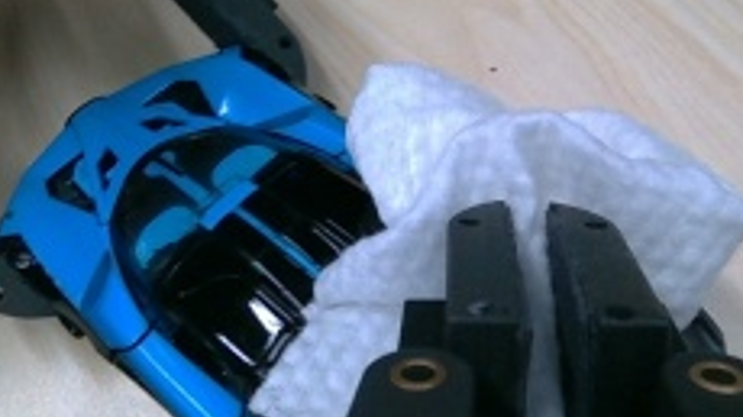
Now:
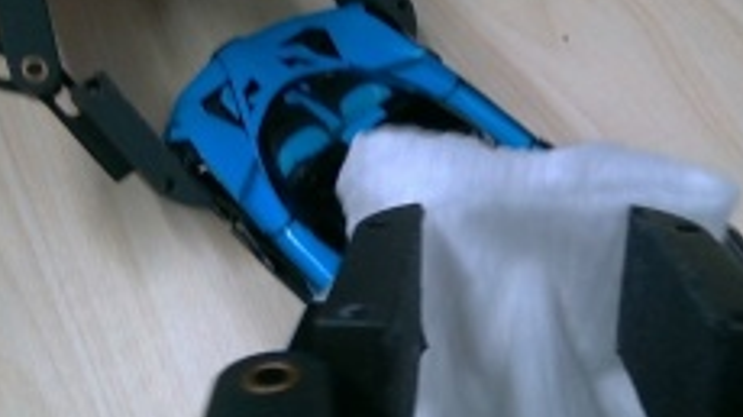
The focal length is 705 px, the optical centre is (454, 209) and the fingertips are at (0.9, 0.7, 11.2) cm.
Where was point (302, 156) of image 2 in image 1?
[163, 243]
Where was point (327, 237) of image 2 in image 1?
[188, 349]
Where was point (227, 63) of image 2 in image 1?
[81, 130]
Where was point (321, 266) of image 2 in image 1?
[182, 389]
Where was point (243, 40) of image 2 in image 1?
[104, 100]
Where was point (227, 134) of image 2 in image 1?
[72, 221]
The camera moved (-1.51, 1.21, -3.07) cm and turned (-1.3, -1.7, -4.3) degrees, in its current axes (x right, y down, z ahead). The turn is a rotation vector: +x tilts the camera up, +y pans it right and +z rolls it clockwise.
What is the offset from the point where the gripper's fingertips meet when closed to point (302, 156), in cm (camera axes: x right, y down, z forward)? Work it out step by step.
In image 1: (163, 243)
Lens distortion: small
Corrected for the turn = (163, 243) rotated by (1.3, 1.7, 4.3) degrees = (186, 206)
Parallax in x = 186 - 302 = -116 px
Pixels from centre = 186 - 454 = -268 px
Depth = (focal length * move right - pixels from centre * move ahead) / parallax = (705 * (-1.51) - (-268) * (-3.07)) / (-116) = (-1064.55 - 822.76) / (-116) = -1887.31 / (-116) = 16.3 cm
Right of the camera = (x - centre x) * depth / focal length = (302 - 454) * 16.3 / 705 = -3.5 cm
Down from the camera = (y - centre y) * depth / focal length = (156 - 209) * 16.3 / 705 = -1.2 cm
Offset = (right, down, depth) - fingertips = (-3.5, -1.2, 16.3) - (0.9, 0.7, 11.2) = (-4.4, -1.9, 5.1) cm
Would the fingertips close on that exact spot? no
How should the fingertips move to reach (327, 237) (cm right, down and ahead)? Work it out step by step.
In image 1: (188, 349)
Lens distortion: small
Corrected for the turn = (188, 349) rotated by (1.3, 1.7, 4.3) degrees = (204, 312)
Parallax in x = 204 - 327 = -123 px
Pixels from centre = 204 - 454 = -250 px
Depth = (focal length * move right - pixels from centre * move ahead) / parallax = (705 * (-1.51) - (-250) * (-3.07)) / (-123) = (-1064.55 - 767.5) / (-123) = -1832.05 / (-123) = 14.9 cm
Right of the camera = (x - centre x) * depth / focal length = (327 - 454) * 14.9 / 705 = -2.7 cm
Down from the camera = (y - centre y) * depth / focal length = (237 - 209) * 14.9 / 705 = 0.6 cm
Offset = (right, down, depth) - fingertips = (-2.7, 0.6, 14.9) - (0.9, 0.7, 11.2) = (-3.6, -0.1, 3.7) cm
Would the fingertips close on that exact spot? no
